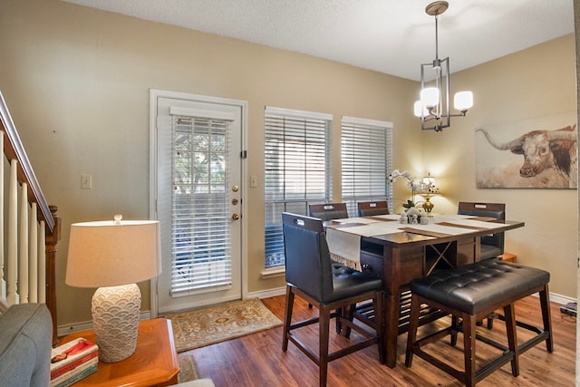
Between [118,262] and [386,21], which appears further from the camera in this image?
[386,21]

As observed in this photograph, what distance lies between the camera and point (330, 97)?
11.7 feet

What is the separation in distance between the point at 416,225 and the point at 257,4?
2234 mm

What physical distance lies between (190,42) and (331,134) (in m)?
1.79

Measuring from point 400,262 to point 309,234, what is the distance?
637 millimetres

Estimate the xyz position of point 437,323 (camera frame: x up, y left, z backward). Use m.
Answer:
(-1.12, -1.27, -2.55)

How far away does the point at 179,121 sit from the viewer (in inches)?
108

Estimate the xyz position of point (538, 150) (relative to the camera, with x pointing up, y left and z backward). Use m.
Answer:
(0.45, -2.62, -3.12)

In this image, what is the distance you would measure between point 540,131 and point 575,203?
79 centimetres

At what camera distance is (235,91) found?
9.86ft

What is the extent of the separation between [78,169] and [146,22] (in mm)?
1426

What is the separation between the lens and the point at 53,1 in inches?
91.8

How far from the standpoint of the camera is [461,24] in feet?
9.11

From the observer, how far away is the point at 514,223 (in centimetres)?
239

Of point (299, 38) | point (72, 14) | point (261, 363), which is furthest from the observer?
point (299, 38)

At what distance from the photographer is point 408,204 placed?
2.58 meters

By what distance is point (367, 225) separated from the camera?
7.91ft

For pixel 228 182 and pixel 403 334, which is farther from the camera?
pixel 228 182

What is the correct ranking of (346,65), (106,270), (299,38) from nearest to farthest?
(106,270) → (299,38) → (346,65)

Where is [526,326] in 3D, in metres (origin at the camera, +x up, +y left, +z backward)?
(-0.95, -1.68, -2.11)

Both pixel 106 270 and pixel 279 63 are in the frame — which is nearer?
pixel 106 270

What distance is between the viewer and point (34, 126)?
2271 millimetres

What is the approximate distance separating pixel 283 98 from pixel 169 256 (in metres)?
2.00
